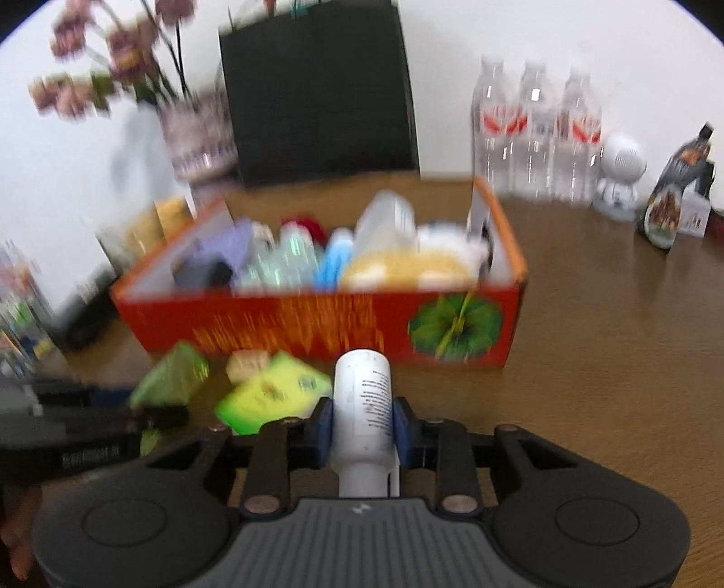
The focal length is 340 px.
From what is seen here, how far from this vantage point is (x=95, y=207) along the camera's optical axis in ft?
2.128

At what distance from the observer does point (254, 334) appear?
0.226 metres

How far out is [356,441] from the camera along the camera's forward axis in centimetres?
11.4

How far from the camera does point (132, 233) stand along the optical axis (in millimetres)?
297

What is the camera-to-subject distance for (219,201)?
38.0 centimetres

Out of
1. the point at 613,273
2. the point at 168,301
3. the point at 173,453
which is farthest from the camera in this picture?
the point at 613,273

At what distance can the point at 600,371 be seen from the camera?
0.195m

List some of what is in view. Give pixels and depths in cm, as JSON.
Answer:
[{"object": "white bottle", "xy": [364, 407], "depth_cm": 12.3}, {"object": "wooden table", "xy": [611, 362], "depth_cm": 19.8}]

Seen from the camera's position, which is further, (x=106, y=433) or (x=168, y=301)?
(x=168, y=301)

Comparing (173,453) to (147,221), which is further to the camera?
(147,221)

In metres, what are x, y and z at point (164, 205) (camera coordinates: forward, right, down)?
(0.446, -0.319, -0.189)

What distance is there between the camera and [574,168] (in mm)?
394

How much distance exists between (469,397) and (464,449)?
13.0 centimetres

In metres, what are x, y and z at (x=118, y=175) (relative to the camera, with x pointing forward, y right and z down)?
(0.580, -0.579, -0.351)

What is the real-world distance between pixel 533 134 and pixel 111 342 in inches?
23.37

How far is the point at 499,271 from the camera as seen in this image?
8.53 inches

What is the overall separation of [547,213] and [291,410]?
41.6 cm

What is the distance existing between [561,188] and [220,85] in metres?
0.555
